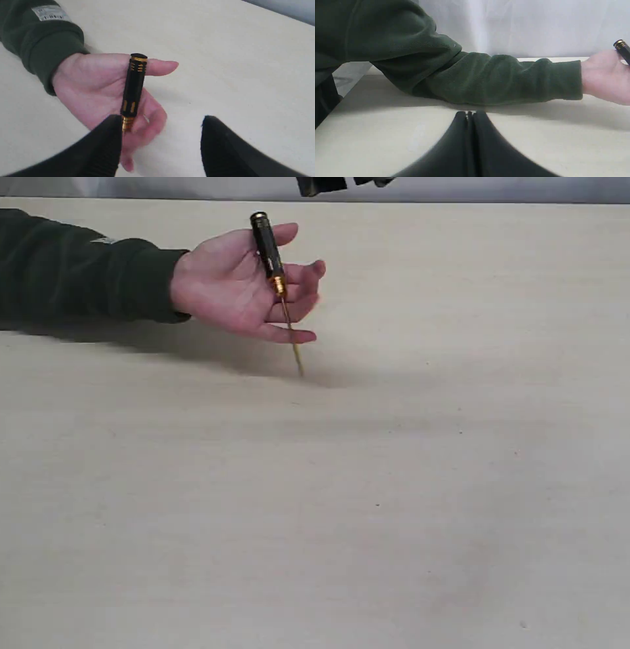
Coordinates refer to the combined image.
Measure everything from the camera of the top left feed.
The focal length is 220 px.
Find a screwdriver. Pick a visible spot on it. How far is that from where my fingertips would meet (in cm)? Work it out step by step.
Where the fingertips would meet: pixel (161, 131), depth ≈ 12.1 cm
Screwdriver: pixel (134, 89), depth ≈ 20.5 cm
Ahead = object depth - fingertip depth = 20.5 - 12.1 = 8.4 cm
Right of the fingertips ≈ -2.4 cm
Down from the fingertips ≈ -2.1 cm
Distance = √(ahead² + right² + down²) = √(8.4² + (-2.4)² + (-2.1)²) = 9.0 cm
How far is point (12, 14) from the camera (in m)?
0.263
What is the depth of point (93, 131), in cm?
9.5
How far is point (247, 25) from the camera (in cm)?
38.7
